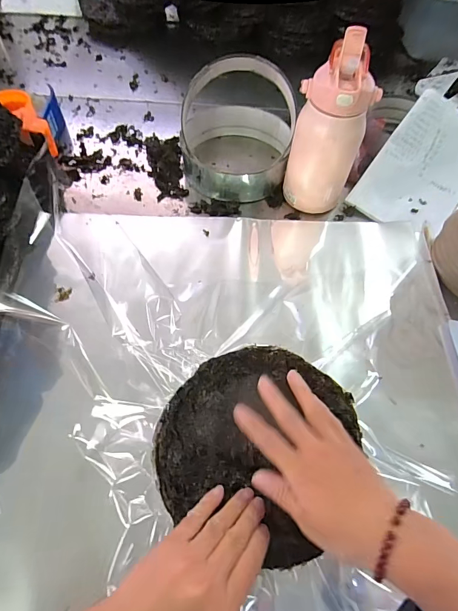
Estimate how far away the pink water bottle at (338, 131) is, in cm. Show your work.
Opposite edges: (366, 28), (293, 208)
Actual size ≈ 29.0 cm
Size in pixels = √((366 − 293)² + (208 − 28)²) = 194 px
Focal length ≈ 370 px
Distance from the camera = focal length × actual size / size in pixels = 370 × 29.0 / 194 = 55.3 cm
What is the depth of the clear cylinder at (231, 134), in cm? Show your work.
Opposite edges: (238, 54), (238, 203)
Actual size ≈ 25.1 cm
Size in pixels = 203 − 54 = 149 px
Distance from the camera = focal length × actual size / size in pixels = 370 × 25.1 / 149 = 62.3 cm
